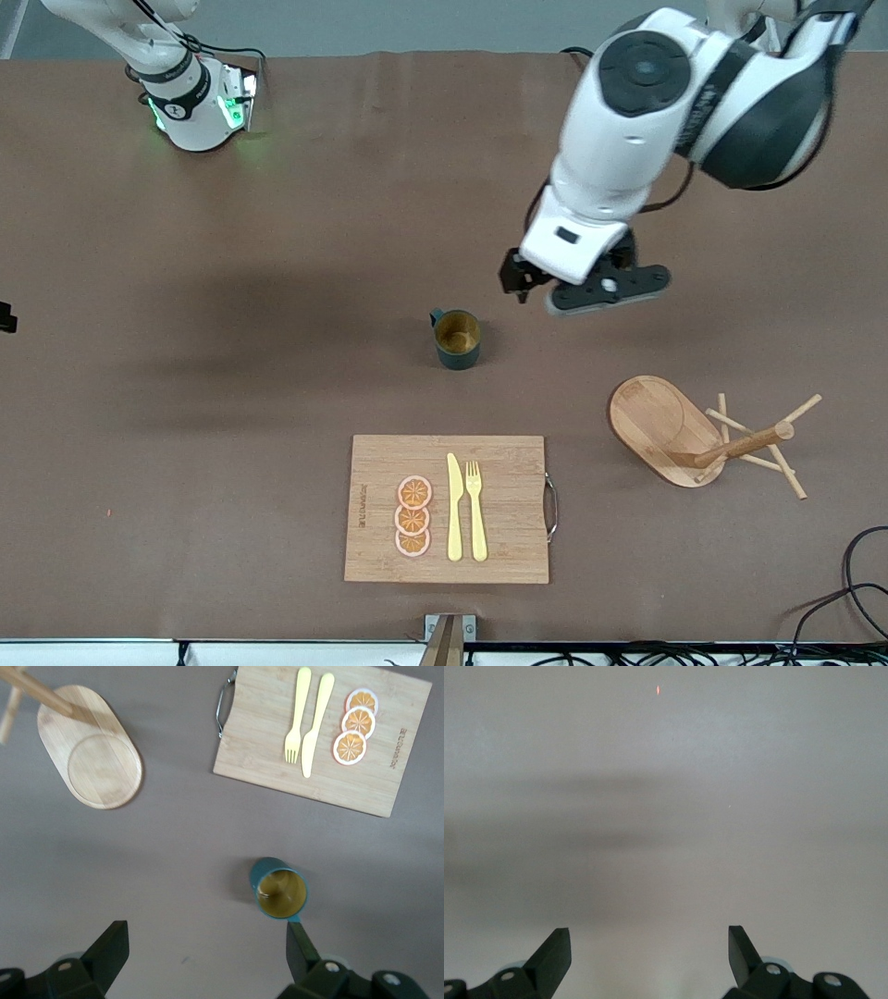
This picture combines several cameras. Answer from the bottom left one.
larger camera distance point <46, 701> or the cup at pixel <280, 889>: the cup at pixel <280, 889>
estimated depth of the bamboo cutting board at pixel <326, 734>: 0.462 meters
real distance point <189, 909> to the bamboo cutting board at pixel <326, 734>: 0.400 meters
